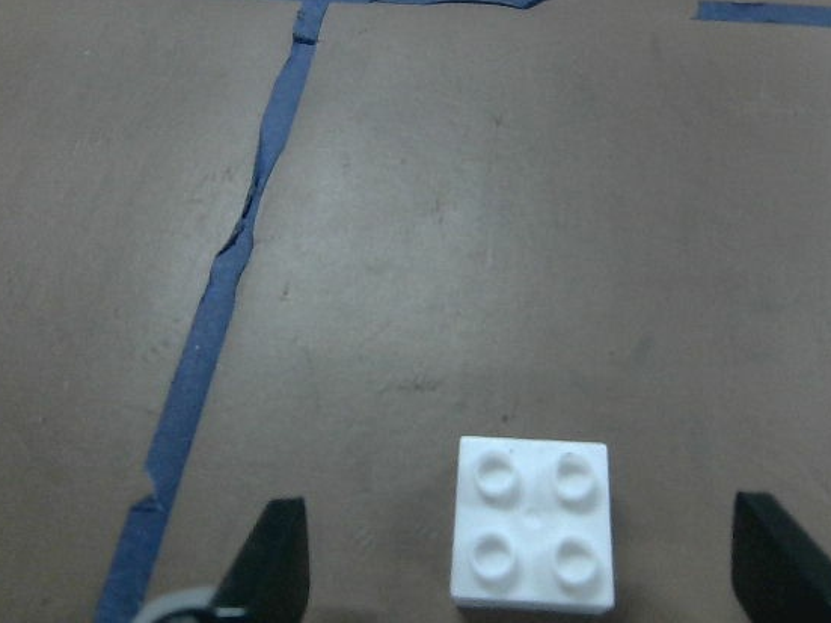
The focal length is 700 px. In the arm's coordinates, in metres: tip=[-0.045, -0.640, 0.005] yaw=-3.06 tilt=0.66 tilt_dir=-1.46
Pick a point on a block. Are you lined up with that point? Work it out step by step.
Block: at (533, 531)
Spot straight below the gripper: (517, 518)
Error right in the image ≈ 0.002 m
Error up in the image ≈ -0.006 m
Image right, in the arm's axes = (cos(yaw), sin(yaw)) = (cos(-3.06), sin(-3.06)) = (-0.997, -0.082)
Image up, in the arm's axes = (-sin(yaw), cos(yaw)) = (0.082, -0.997)
Move = error right * image right + error up * image up = 0.002 * (-0.997, -0.082) + (-0.006) * (0.082, -0.997) = (-0.002, 0.006) m
Goal = tip + move = (-0.045, -0.640) + (-0.002, 0.006) = (-0.047, -0.634) m
Distance to move = sqrt((-0.002)^2 + 0.006^2) = 0.006 m
Lined up (within 0.02 m)? 0.006 < 0.02, so yes
